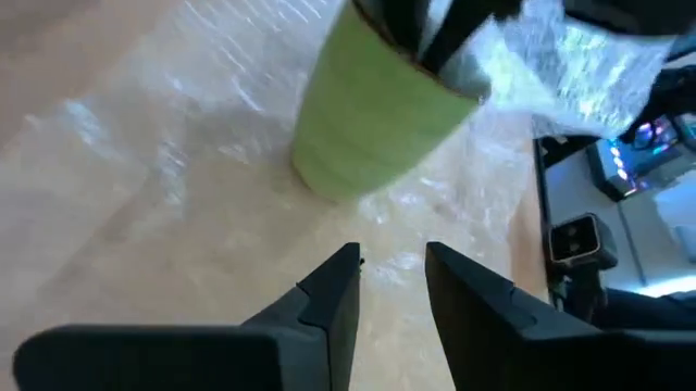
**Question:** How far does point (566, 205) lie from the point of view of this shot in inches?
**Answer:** 79.3

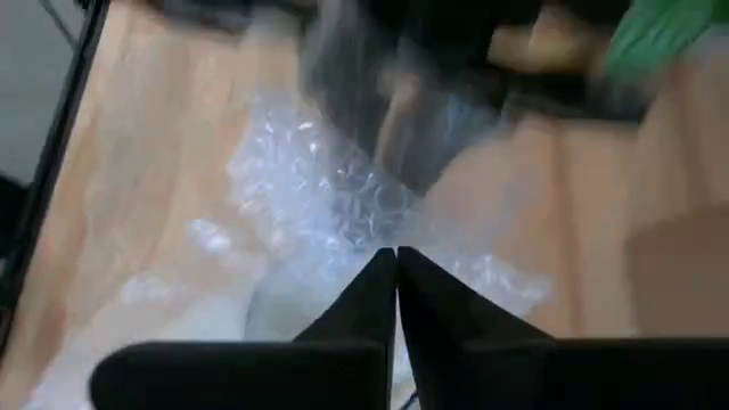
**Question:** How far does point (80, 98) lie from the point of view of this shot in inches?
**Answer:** 12.4

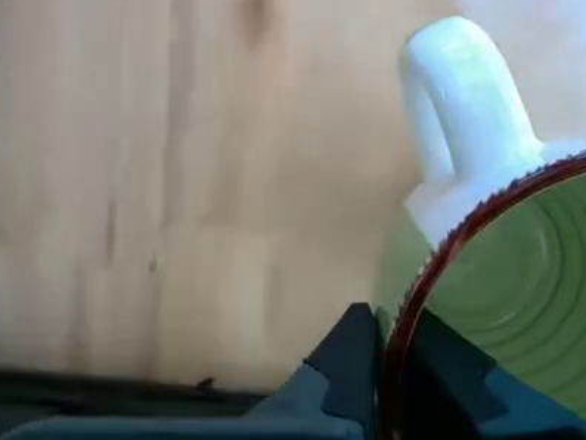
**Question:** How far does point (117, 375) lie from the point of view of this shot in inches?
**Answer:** 8.4

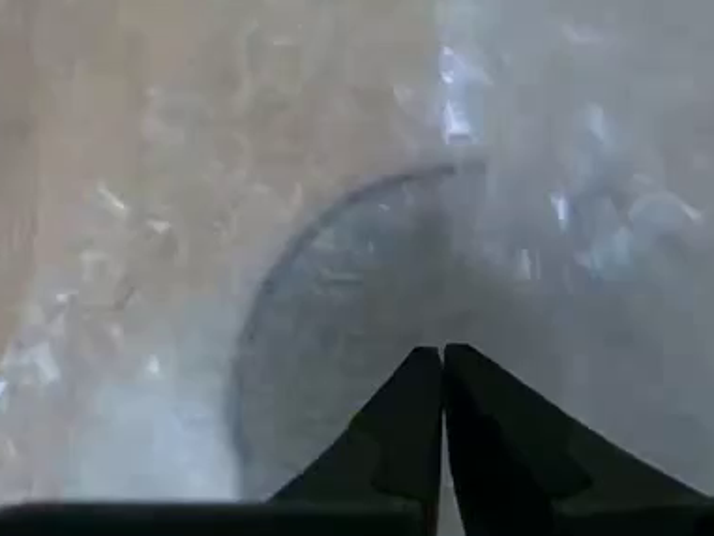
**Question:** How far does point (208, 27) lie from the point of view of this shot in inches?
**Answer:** 8.5

